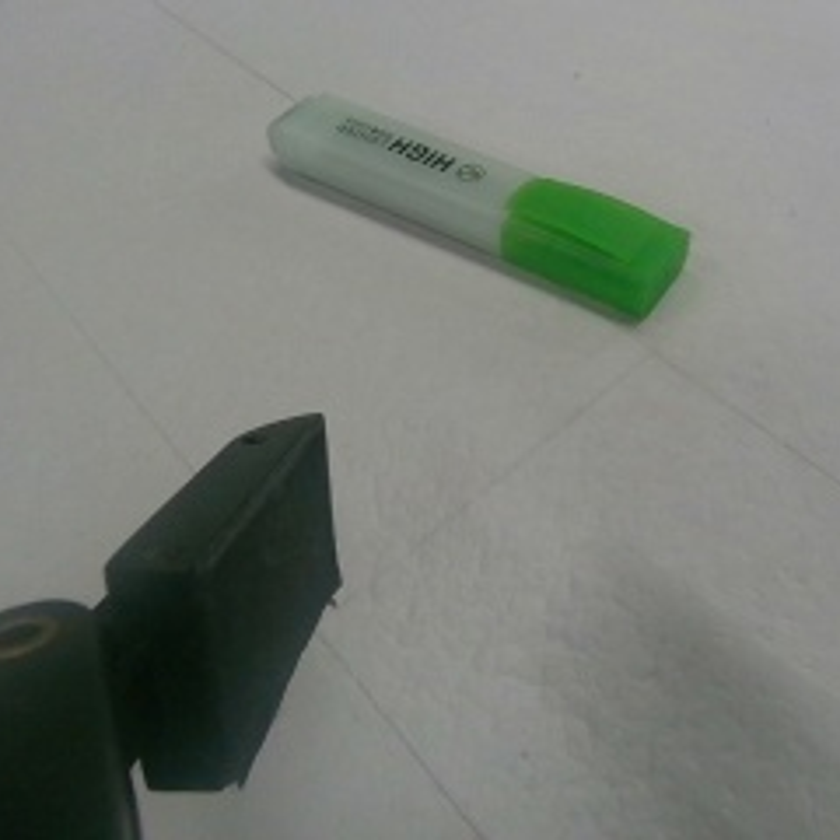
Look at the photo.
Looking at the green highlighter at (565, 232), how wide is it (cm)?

2.3 cm

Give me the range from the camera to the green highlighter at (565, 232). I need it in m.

0.178 m

